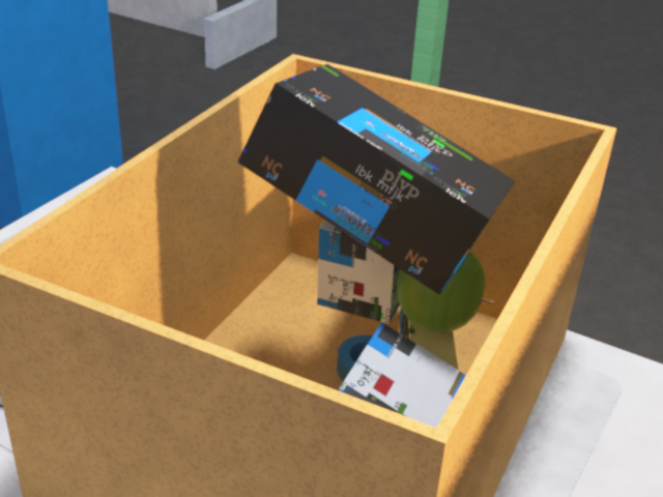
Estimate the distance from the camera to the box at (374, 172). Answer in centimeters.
about 59.0 cm
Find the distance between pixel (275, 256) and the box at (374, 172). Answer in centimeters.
about 33.1 cm
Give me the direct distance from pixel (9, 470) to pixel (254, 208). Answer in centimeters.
about 31.1 cm
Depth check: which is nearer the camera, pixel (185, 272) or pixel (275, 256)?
pixel (185, 272)
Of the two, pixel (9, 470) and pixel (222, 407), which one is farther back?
pixel (9, 470)
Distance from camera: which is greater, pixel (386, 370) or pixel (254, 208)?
pixel (254, 208)
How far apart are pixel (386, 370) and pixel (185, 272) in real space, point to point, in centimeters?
about 22.3 cm
